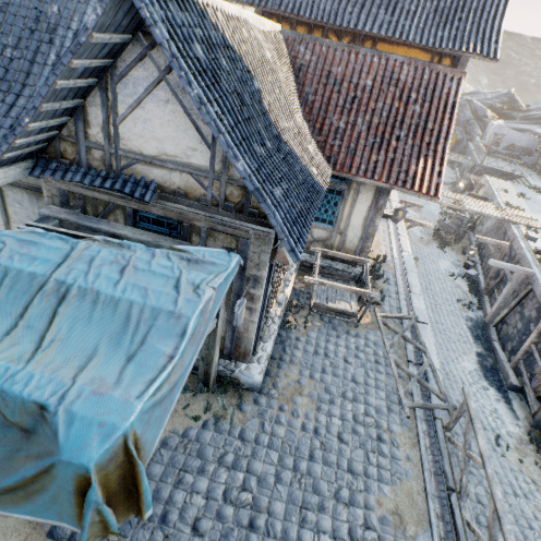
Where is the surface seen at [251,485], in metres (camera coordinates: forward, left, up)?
(5.80, 0.28, -3.44)

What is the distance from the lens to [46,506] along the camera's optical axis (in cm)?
343

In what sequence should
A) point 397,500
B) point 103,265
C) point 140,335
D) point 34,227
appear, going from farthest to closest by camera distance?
point 397,500 > point 34,227 > point 103,265 > point 140,335

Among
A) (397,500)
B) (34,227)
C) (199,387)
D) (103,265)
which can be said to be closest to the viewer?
(103,265)

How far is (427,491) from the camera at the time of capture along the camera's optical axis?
601cm

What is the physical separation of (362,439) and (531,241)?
616 inches

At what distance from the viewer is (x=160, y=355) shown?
3813 mm

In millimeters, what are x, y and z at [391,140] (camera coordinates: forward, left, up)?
(9429, -3398, 3669)

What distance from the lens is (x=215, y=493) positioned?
5.64 metres

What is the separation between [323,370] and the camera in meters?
7.98

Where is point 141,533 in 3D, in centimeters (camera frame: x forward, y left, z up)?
(511, 176, -362)

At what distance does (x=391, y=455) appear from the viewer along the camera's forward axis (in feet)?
21.4

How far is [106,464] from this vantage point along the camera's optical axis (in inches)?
121

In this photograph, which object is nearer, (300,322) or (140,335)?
(140,335)

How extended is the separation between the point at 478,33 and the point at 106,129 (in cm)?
1321

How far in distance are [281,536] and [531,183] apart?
34135 millimetres

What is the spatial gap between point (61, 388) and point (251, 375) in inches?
168

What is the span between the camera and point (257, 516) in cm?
546

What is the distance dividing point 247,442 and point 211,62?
6.17 metres

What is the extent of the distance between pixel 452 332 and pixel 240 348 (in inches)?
462

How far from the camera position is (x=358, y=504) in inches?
227

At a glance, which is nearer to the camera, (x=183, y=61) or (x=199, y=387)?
(x=183, y=61)

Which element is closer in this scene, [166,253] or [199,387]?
[166,253]
